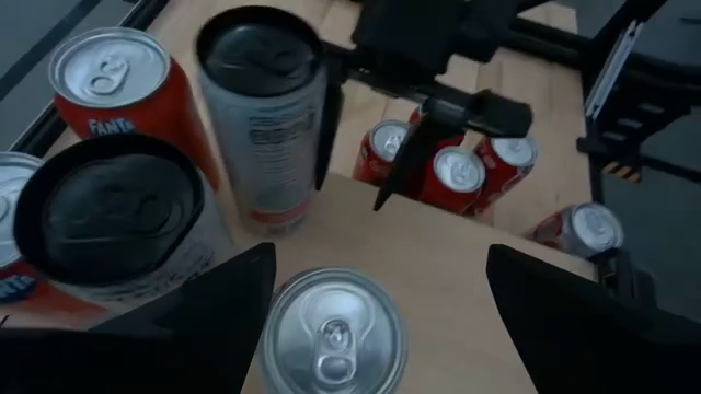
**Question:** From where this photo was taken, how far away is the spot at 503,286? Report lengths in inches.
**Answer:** 3.8in.

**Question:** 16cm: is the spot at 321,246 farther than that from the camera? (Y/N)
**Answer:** Y.

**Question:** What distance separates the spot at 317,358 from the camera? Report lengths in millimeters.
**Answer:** 133mm.

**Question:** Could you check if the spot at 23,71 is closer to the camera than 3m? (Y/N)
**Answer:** Y.

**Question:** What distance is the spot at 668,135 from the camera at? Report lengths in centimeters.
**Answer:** 180.7cm.

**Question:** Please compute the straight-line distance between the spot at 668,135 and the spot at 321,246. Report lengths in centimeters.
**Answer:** 228.2cm.

